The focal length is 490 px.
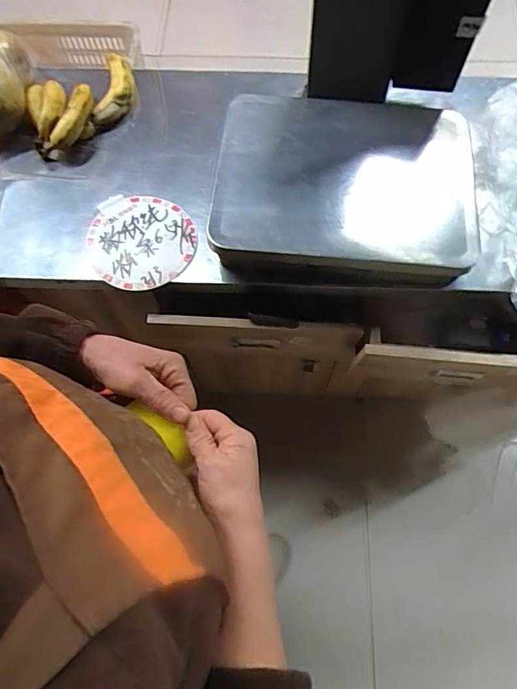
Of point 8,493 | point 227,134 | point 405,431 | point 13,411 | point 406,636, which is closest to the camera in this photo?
point 8,493

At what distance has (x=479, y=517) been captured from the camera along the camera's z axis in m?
1.421

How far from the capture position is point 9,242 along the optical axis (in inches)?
31.03

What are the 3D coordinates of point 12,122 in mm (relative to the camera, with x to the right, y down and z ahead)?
(-411, -373, 813)

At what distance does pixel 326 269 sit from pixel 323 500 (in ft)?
3.095

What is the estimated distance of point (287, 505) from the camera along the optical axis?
4.683 ft

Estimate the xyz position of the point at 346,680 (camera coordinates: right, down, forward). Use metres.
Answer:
(0.230, 0.874, 1.297)

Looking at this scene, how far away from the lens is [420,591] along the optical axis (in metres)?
1.367

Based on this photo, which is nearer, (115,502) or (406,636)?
(115,502)

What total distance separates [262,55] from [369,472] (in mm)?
2034

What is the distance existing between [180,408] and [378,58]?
2.128 feet

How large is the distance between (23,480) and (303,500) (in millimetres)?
1256

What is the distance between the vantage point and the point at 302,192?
0.710m

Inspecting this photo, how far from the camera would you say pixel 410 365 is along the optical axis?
0.793 meters

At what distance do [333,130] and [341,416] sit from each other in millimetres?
950

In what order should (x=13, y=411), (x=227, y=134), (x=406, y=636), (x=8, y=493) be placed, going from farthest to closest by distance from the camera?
(x=406, y=636), (x=227, y=134), (x=13, y=411), (x=8, y=493)

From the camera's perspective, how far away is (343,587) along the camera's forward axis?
4.506 feet

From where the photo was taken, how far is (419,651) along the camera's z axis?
1.311 m

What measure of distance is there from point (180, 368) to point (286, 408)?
1064 millimetres

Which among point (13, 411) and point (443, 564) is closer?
point (13, 411)

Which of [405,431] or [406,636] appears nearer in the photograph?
[406,636]

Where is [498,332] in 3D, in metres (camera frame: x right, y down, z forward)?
(0.425, -0.021, 0.844)

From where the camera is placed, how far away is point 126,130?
34.77 inches
